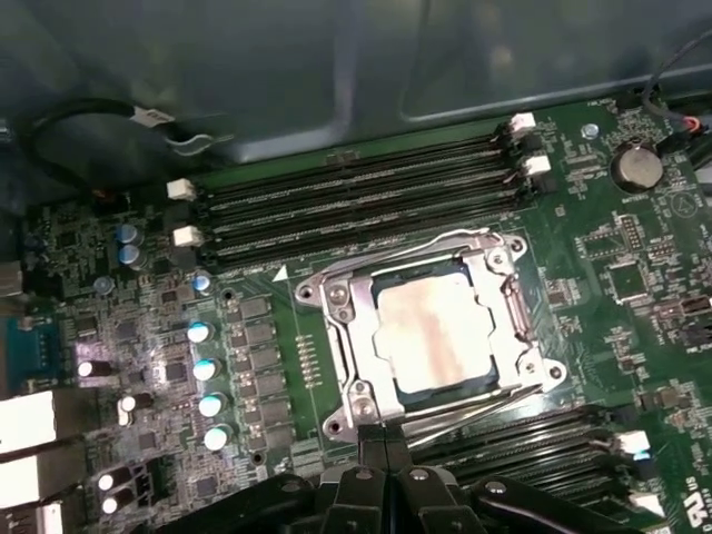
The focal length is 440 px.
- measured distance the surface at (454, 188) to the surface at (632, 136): 3.7 in.
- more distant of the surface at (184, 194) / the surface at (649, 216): The surface at (649, 216).
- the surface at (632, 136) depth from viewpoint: 8.2 in.
